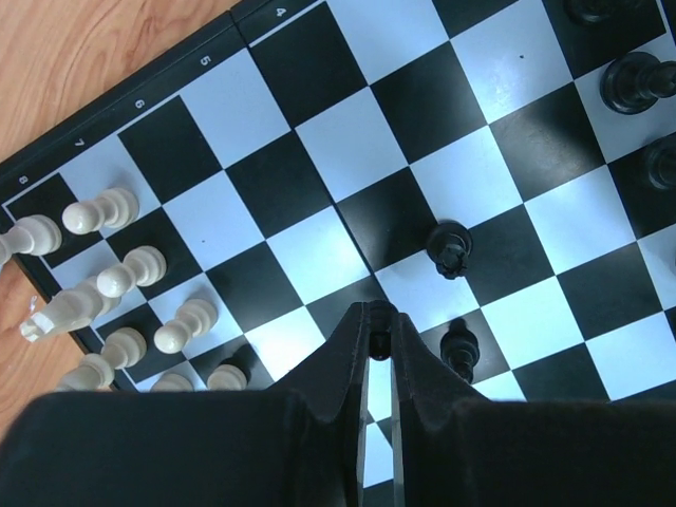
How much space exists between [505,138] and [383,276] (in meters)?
0.069

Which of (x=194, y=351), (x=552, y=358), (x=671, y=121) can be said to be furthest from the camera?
(x=194, y=351)

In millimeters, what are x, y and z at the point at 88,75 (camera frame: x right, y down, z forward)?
(-103, -74, 199)

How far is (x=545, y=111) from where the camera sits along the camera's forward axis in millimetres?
152

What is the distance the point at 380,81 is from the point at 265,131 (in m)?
0.047

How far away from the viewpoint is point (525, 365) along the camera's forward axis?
18.2cm

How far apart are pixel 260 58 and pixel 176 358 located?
13.4cm

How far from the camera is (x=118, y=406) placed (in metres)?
0.035

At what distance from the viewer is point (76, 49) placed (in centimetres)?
19.7

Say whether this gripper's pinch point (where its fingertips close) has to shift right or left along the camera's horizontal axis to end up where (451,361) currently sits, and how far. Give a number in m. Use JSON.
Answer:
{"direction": "right", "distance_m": 0.032}

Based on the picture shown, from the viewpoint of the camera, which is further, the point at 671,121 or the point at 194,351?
the point at 194,351

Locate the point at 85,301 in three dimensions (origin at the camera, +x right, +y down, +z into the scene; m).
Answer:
(-0.100, 0.019, 0.190)

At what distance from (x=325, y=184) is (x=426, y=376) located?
10.6 cm

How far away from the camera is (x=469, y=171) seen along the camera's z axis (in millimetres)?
164

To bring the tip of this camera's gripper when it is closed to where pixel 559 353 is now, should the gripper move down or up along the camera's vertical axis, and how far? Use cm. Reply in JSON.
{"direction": "down", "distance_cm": 2.1}

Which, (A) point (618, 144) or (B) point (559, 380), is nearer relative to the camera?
(A) point (618, 144)

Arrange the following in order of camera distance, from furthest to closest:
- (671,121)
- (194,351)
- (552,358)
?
(194,351) → (552,358) → (671,121)

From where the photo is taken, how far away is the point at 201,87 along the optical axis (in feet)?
0.574

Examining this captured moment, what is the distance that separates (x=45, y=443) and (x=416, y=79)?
0.153 m

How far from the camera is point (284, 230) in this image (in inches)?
7.28

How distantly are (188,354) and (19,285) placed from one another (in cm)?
9.8

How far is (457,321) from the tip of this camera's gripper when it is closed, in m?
0.049

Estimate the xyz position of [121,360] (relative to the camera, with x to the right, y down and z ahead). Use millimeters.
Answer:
(-91, 46, 202)

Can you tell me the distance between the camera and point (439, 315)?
0.182 m

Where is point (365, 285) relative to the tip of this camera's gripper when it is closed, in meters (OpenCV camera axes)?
(-0.003, -0.007, 0.037)

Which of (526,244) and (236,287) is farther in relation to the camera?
(236,287)

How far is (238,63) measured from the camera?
17.0cm
